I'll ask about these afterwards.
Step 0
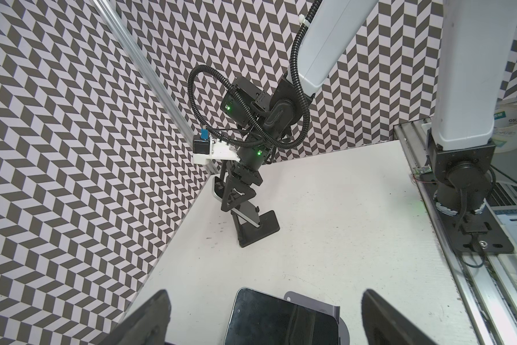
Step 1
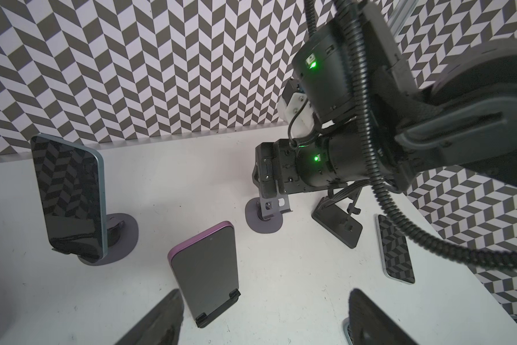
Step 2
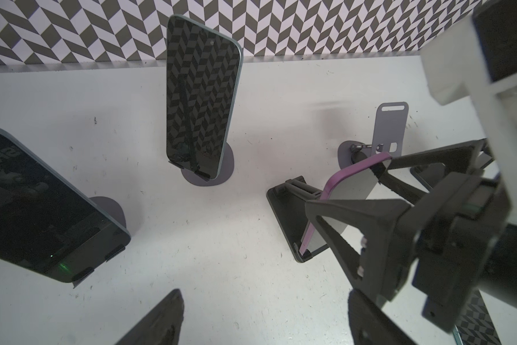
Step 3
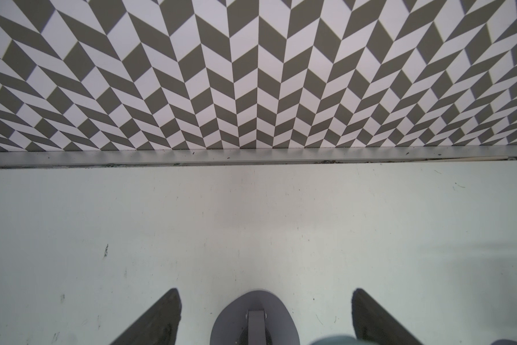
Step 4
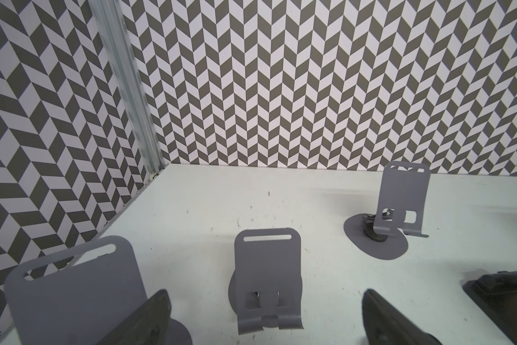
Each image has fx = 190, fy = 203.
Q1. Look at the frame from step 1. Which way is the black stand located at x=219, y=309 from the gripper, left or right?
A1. left

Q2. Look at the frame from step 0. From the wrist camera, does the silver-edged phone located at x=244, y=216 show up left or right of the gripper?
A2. left

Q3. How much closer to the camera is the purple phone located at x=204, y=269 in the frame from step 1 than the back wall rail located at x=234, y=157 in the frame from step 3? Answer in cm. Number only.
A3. 6.4

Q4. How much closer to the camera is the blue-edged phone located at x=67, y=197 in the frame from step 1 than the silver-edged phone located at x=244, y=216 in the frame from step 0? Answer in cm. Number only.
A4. 24.3

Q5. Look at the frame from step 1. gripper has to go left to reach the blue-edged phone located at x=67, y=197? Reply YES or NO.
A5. YES

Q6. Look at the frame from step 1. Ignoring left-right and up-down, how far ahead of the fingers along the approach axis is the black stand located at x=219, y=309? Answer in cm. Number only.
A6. 12.8

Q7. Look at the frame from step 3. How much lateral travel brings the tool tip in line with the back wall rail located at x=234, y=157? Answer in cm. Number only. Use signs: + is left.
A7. 3.4

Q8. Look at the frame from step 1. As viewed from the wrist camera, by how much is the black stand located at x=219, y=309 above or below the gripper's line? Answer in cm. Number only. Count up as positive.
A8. -20.2

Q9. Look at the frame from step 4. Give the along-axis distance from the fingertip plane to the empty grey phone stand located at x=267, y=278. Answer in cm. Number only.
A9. 6.1

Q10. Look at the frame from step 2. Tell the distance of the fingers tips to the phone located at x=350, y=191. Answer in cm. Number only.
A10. 12.6

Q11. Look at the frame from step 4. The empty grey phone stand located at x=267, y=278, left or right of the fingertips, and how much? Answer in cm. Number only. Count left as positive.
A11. -0.7

